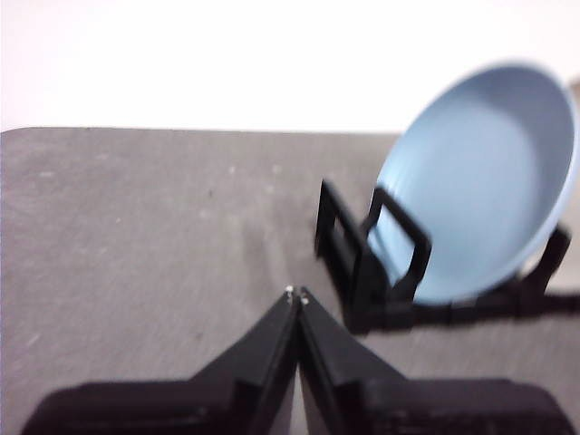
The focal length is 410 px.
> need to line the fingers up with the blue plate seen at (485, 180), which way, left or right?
right
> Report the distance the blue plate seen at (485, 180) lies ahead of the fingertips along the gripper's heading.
roughly 21.7 centimeters
